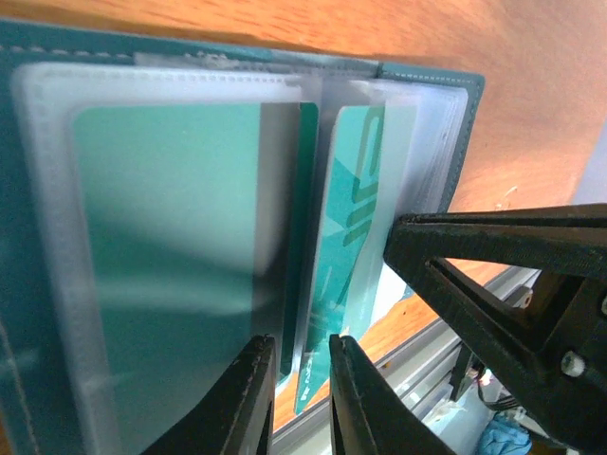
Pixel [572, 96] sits 0.313 metres from the camera.
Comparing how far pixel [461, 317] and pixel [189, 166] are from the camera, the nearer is pixel [189, 166].
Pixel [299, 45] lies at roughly 0.088 metres from the camera.
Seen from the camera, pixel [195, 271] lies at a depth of 0.081 metres.
